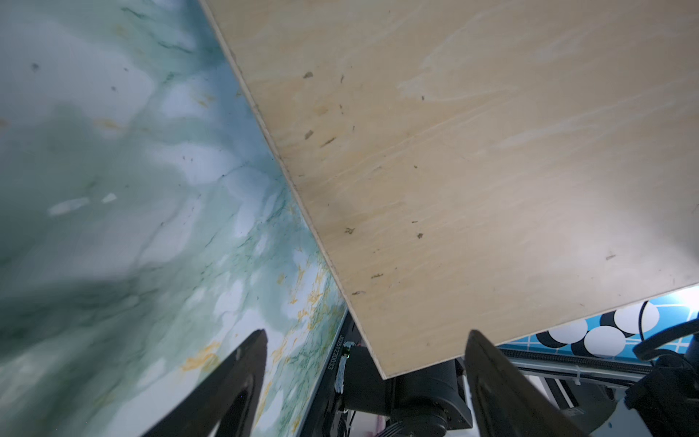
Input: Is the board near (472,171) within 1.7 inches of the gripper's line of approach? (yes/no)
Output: No.
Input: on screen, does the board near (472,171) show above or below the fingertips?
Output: Above.
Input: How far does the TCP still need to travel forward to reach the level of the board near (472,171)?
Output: 6.1 centimeters.
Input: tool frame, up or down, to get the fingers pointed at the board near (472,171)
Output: Up.
